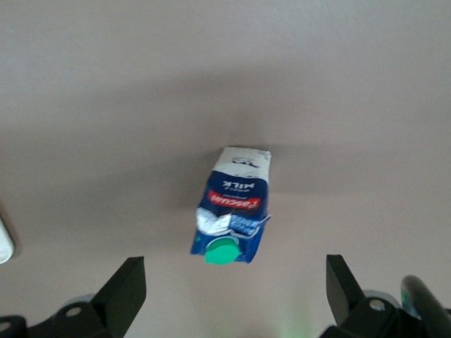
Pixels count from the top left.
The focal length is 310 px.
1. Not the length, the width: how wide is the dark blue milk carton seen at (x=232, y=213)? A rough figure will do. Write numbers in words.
Three inches.
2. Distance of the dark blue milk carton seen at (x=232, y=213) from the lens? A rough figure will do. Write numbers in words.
Twelve inches.
